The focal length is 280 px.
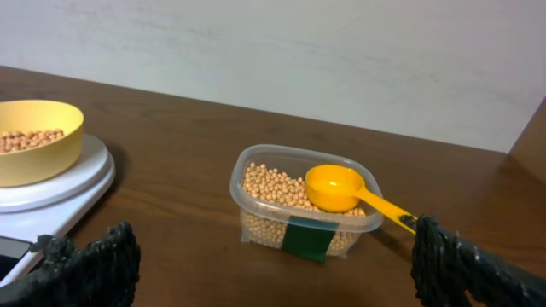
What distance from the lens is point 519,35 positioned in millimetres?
523

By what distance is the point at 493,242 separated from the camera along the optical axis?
1.177 ft

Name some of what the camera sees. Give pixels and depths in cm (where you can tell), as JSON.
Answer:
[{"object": "pale-yellow bowl", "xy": [31, 139], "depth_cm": 31.8}, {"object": "white scale", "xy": [59, 192], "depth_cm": 27.5}, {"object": "clear tub", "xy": [294, 220]}, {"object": "pale wall", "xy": [342, 59], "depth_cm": 55.8}, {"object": "bright yellow scoop", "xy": [338, 188], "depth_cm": 32.0}]

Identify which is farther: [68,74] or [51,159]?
[68,74]

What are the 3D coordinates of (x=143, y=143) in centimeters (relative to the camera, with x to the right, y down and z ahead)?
(-20.2, -1.3, 44.1)

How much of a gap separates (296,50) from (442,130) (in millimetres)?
380

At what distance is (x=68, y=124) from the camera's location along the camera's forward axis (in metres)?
0.33

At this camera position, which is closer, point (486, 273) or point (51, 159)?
point (486, 273)

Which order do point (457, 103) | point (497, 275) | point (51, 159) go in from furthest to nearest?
1. point (457, 103)
2. point (51, 159)
3. point (497, 275)

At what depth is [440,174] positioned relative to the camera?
496mm

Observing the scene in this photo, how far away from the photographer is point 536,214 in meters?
0.43

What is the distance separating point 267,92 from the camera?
59.9cm

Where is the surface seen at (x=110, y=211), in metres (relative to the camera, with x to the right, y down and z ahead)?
(-0.182, 0.067, 0.313)

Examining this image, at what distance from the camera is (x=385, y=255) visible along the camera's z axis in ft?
1.02

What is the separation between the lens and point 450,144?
615 mm

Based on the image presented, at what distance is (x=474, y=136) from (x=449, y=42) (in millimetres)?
237

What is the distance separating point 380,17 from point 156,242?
1.736 feet

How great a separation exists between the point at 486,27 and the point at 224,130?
0.53 metres
